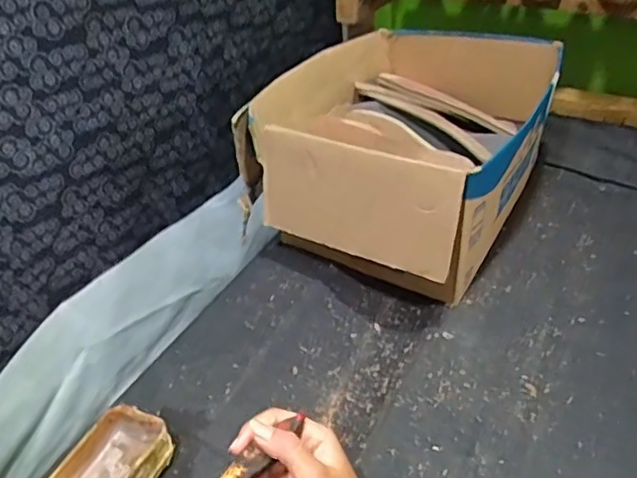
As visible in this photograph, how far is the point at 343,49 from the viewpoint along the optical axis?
82.4cm

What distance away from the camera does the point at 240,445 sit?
382mm

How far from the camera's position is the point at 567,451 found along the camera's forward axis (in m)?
0.50

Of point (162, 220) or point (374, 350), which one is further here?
point (162, 220)

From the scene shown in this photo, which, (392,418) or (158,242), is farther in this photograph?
(158,242)

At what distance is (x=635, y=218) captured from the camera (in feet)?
2.44

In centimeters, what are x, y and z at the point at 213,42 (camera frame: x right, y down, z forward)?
(-15.1, -28.2, 82.0)

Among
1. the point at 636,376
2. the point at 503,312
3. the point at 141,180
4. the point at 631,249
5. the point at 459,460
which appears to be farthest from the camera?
the point at 141,180

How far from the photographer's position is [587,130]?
3.003ft

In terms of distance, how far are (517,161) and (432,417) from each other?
0.29 meters

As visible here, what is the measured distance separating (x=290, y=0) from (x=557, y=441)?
0.80 m

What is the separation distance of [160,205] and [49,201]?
16.9cm

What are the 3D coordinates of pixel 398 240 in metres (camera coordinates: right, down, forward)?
(0.082, 0.001, 0.589)

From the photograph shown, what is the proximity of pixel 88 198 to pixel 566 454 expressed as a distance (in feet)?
1.97

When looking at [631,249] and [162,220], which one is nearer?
[631,249]

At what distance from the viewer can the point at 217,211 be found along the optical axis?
3.047 feet

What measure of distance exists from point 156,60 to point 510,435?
60.3 cm

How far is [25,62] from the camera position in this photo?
601mm

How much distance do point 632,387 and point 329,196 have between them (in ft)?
1.14

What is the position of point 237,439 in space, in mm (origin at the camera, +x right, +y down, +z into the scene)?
(-54, 135, 384)

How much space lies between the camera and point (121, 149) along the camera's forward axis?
0.73m

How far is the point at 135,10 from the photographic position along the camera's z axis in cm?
69.2

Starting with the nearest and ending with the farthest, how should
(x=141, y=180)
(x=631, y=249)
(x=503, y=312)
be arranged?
(x=503, y=312) → (x=631, y=249) → (x=141, y=180)
